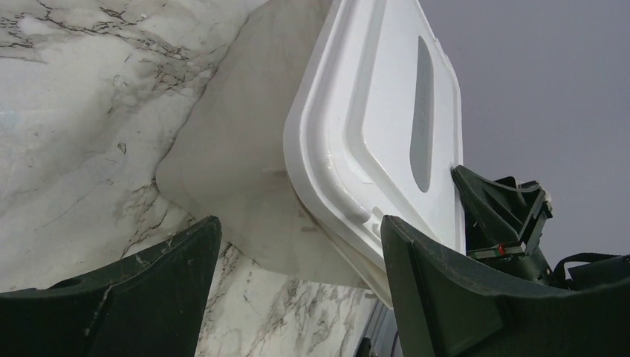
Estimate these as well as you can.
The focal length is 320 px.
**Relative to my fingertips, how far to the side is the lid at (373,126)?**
Right 3.7 cm

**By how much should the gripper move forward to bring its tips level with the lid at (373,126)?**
5.2 cm

